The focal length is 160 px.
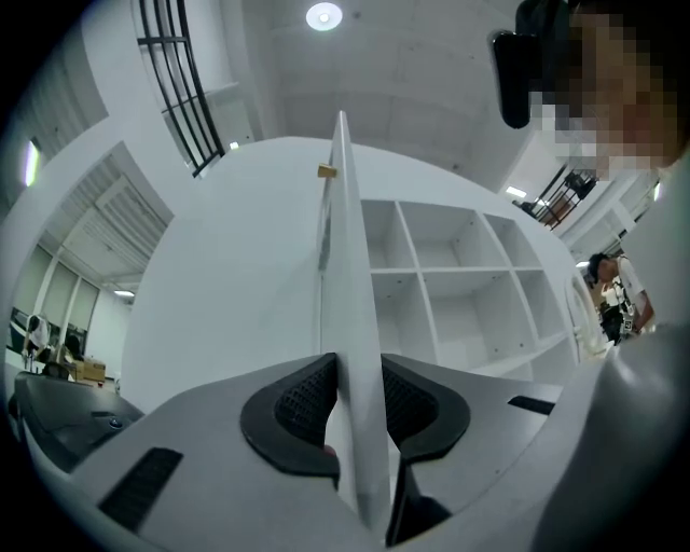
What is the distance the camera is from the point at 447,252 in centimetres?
75.9

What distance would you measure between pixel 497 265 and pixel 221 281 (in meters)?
1.171

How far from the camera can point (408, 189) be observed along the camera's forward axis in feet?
3.365

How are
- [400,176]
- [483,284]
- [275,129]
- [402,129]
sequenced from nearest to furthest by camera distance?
[483,284], [400,176], [275,129], [402,129]

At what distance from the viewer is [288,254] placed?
71.6 cm

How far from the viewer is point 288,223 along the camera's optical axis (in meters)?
0.815

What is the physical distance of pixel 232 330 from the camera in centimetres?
54.5

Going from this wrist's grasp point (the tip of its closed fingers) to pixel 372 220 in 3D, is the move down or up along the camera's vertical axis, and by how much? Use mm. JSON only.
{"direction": "up", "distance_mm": 281}

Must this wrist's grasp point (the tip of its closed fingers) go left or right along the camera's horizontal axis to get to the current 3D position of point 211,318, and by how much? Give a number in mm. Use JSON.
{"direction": "left", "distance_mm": 587}

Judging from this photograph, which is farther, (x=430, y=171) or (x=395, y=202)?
(x=430, y=171)

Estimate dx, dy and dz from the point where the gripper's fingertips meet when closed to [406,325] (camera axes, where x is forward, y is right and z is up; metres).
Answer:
(0.393, 0.182, -0.109)

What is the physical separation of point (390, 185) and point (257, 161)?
4.184ft

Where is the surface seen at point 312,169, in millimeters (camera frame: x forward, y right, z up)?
(1117, -283, 819)

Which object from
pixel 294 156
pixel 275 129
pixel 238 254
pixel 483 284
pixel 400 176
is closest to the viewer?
pixel 483 284

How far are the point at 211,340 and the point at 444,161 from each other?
18.412ft

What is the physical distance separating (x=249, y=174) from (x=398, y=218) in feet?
4.350

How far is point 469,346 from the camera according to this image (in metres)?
0.549

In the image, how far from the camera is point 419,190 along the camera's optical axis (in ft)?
3.385

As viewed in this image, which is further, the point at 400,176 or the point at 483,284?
the point at 400,176

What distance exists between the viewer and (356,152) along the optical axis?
4.327 ft

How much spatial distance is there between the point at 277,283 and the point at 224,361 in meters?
0.378

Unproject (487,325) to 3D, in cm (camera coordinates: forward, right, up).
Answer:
(54.7, 58.4, -21.0)

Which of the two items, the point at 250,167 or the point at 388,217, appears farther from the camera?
the point at 250,167

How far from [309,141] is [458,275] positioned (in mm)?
1946

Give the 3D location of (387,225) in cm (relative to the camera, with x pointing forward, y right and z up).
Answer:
(67.7, 16.8, 21.4)

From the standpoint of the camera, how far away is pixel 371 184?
1.024 m

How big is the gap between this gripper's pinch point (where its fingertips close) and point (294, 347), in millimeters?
506
